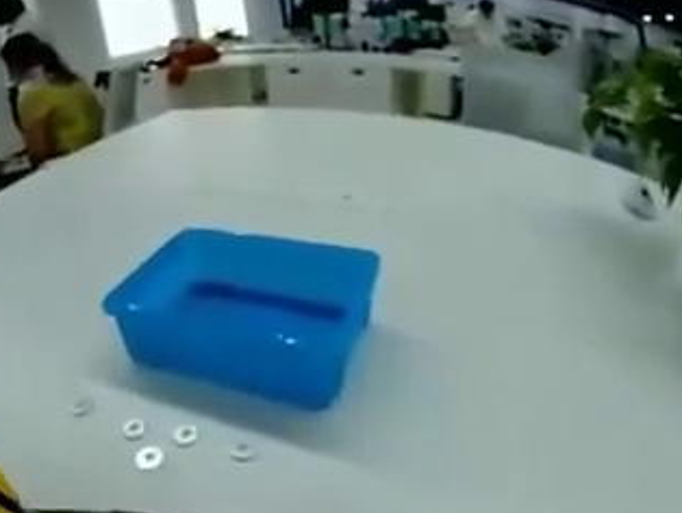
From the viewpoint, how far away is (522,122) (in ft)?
4.882

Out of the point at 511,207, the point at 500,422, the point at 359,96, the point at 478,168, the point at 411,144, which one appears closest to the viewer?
the point at 500,422

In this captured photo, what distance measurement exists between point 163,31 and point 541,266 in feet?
18.747

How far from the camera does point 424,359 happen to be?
0.319m

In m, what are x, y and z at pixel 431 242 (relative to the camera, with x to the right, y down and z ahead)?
(0.095, -0.017, 0.478)

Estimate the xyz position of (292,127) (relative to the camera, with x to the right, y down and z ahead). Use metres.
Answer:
(-0.087, -0.266, 0.918)

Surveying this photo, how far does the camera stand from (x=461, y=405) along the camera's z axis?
282 mm

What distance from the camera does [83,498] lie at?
198 millimetres

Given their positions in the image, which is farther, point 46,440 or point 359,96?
point 359,96

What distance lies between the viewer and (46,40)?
1.488 metres

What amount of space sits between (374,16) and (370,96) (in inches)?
111.78

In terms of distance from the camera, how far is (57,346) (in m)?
0.313

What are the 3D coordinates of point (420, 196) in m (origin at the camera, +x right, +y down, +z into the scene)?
(0.103, -0.079, 0.586)

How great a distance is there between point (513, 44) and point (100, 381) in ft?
16.527

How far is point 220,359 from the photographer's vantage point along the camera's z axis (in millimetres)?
273

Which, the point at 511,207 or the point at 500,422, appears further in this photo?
the point at 511,207

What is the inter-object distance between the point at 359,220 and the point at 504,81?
127.0 cm

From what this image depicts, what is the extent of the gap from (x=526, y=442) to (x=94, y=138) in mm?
1903

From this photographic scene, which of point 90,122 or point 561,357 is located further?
point 90,122

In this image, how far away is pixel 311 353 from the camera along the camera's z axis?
0.819 ft

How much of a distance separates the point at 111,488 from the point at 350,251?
0.228 m

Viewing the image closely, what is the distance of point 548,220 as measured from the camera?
0.563 meters

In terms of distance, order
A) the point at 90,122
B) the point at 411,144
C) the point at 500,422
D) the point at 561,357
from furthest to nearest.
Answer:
the point at 90,122 → the point at 411,144 → the point at 561,357 → the point at 500,422
